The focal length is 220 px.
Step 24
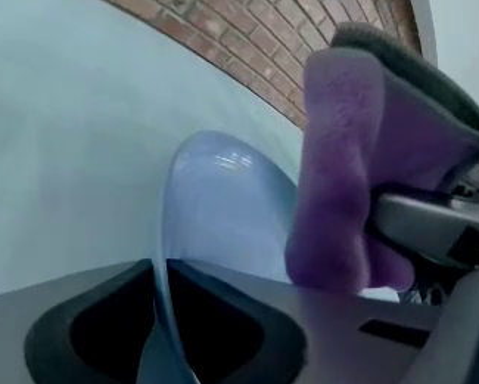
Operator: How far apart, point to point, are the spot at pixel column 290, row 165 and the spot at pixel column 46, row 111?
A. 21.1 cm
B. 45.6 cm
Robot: B.
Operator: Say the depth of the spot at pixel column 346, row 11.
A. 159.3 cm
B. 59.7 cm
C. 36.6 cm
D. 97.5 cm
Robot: B.
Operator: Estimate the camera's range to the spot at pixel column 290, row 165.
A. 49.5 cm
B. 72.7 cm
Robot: A.
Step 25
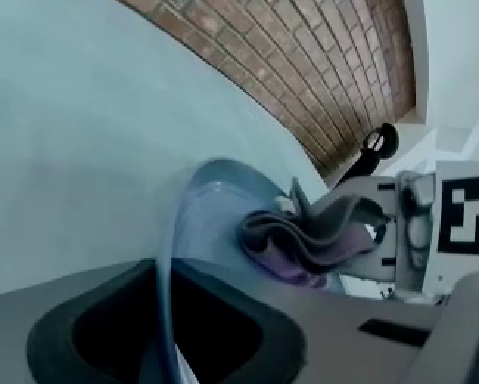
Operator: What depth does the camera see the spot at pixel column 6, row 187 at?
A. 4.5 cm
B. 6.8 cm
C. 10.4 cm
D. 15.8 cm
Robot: B.
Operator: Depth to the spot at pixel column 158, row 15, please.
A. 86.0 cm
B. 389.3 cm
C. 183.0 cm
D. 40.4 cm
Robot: D.
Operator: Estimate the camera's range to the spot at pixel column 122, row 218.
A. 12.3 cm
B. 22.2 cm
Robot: A.
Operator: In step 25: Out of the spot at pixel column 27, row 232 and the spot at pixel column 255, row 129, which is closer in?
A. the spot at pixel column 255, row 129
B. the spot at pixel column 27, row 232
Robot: B.
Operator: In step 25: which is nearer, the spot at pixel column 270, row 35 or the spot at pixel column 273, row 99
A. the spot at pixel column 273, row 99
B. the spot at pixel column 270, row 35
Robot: B.
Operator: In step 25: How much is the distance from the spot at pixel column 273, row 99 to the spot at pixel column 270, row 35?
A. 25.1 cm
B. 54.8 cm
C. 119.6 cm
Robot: A.
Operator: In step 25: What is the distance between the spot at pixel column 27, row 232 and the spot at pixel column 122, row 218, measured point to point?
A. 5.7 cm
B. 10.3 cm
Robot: A.
